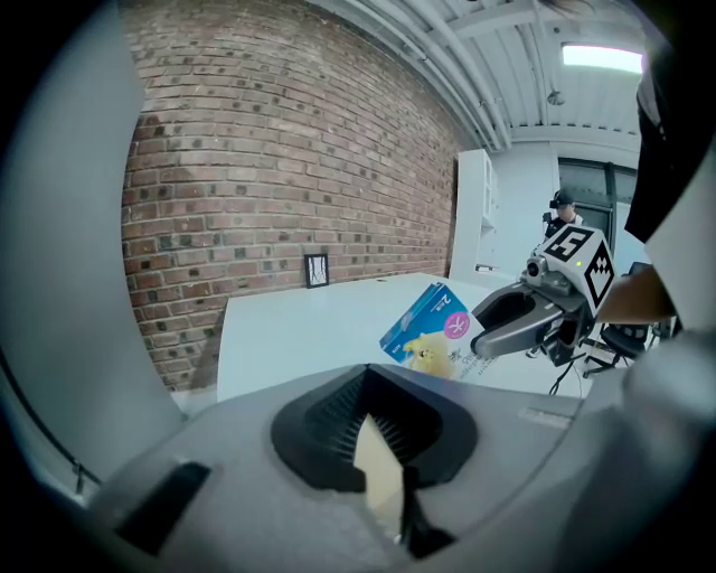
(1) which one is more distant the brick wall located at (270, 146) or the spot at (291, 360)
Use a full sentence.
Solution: Between the brick wall located at (270, 146) and the spot at (291, 360), the greater distance from the camera belongs to the brick wall located at (270, 146).
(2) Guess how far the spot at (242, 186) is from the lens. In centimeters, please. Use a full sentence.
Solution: The depth of the spot at (242, 186) is 49.7 centimeters.
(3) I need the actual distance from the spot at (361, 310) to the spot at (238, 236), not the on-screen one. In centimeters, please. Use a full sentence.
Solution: In the real scene, the spot at (361, 310) and the spot at (238, 236) are separated by 53.3 centimeters, point to point.
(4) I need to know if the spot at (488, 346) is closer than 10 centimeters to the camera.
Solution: no
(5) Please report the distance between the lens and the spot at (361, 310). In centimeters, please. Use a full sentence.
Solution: The z-distance from the camera to the spot at (361, 310) is 55.7 centimeters.
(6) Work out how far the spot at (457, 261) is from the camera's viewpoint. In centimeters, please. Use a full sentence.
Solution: The spot at (457, 261) appears at a camera distance of 153.1 centimeters.
